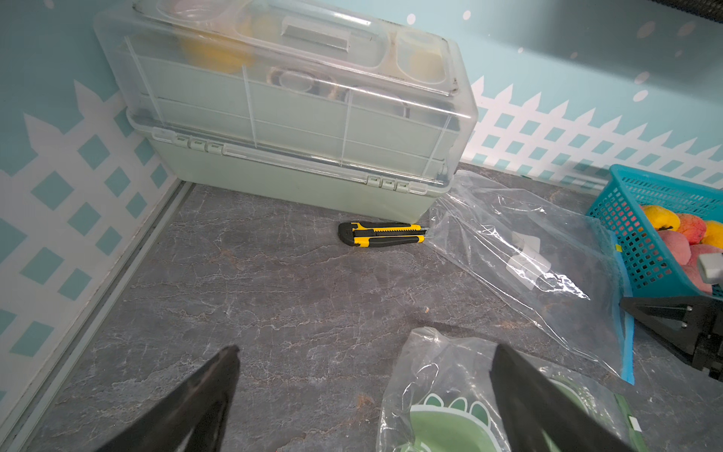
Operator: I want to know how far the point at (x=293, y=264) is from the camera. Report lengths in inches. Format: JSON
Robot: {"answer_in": 14.4}
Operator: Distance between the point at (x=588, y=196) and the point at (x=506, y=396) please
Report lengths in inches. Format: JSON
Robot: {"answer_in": 28.0}
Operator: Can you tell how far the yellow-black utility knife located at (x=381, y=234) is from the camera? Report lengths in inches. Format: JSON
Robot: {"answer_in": 16.0}
